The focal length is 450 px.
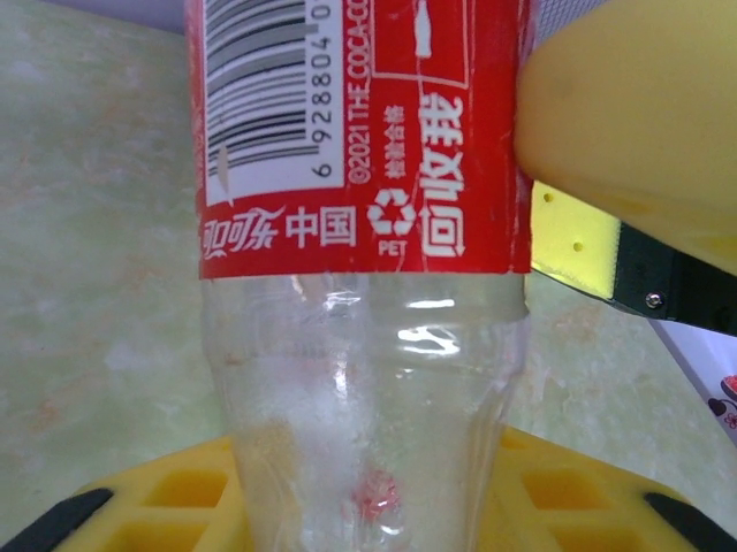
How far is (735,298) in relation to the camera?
11.5 centimetres

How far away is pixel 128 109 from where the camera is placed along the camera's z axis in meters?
0.34

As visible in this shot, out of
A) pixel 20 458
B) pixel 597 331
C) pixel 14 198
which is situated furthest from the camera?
pixel 597 331

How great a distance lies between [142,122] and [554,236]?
319mm

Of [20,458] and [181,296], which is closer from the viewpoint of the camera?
[20,458]

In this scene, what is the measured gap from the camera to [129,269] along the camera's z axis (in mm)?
270

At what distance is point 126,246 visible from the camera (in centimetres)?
27.7

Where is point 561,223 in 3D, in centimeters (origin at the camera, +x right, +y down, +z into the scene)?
(5.8, -1.6, 13.5)

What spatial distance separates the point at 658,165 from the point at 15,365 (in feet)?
0.87

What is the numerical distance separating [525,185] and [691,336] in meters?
0.73

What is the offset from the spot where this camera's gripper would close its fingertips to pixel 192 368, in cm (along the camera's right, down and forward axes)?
(-10.2, 2.3, 16.3)

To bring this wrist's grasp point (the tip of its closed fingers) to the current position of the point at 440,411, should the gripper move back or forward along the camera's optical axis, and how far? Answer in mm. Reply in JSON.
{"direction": "back", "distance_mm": 38}

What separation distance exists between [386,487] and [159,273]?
26.2 centimetres

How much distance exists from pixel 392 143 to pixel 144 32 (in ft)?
1.44

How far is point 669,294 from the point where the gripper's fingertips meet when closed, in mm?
103

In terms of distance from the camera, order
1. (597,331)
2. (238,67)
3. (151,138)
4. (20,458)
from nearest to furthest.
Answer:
(238,67) → (20,458) → (151,138) → (597,331)

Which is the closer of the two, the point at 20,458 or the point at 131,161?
the point at 20,458

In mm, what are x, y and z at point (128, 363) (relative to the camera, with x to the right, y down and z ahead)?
(-129, 47, 241)

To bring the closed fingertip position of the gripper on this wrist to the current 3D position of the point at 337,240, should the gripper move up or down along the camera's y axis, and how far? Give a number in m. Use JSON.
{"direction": "up", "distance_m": 0.034}

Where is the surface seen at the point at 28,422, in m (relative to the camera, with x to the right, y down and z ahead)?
(-0.156, 0.067, 0.205)

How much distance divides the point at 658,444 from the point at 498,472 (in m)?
0.51

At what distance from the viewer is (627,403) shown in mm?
477

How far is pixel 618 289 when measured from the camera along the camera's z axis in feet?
0.45

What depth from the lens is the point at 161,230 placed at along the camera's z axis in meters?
0.30

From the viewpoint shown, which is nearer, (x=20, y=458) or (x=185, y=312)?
(x=20, y=458)

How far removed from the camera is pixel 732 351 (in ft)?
1.98

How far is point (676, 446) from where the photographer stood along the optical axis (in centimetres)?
48.0
